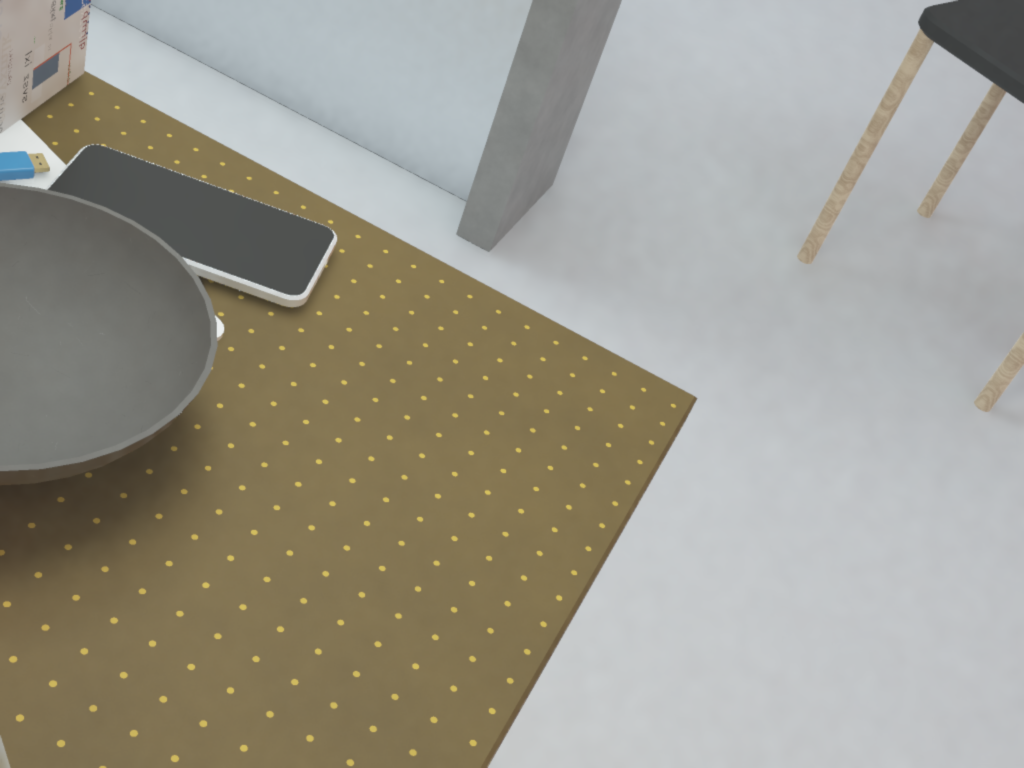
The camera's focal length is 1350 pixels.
Along the viewing direction, how far away is the phone at (206, 224)?
[a] 40.5 centimetres
[b] 75.6 centimetres
Answer:
[b]
Along the viewing direction, how far away is the surface at (130, 201)?
[a] 75.2 centimetres
[b] 38.0 centimetres
[c] 27.0 centimetres
[d] 53.4 centimetres
Answer:
[a]
Along the viewing direction, how far away is the surface at (873, 561)?
[a] 87.5 centimetres
[b] 176.1 centimetres
Answer:
[b]
Along the viewing direction, how far away is the surface at (109, 235)?
[a] 285.8 centimetres
[b] 139.3 centimetres
[c] 67.9 centimetres
Answer:
[c]
Along the viewing direction, how far away is the surface at (289, 248)?
[a] 47.1 centimetres
[b] 123.3 centimetres
[c] 29.1 centimetres
[d] 76.2 centimetres
Answer:
[d]
